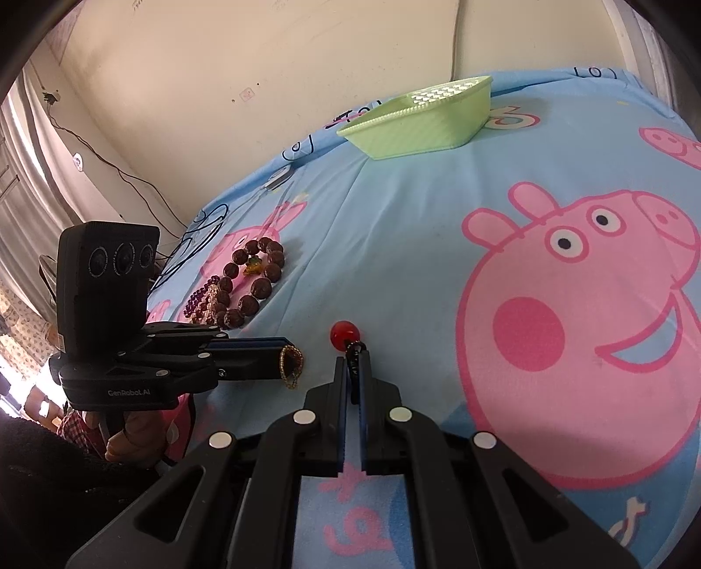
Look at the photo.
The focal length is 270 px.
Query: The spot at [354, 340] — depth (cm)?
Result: 13.5 centimeters.
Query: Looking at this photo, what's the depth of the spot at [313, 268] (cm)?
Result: 20.4 centimeters.
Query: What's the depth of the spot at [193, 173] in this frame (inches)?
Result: 24.3 inches.
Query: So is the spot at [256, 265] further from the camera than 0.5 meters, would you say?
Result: No.
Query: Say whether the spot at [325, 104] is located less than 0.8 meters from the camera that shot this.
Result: Yes.
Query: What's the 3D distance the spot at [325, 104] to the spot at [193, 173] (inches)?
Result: 17.8 inches.
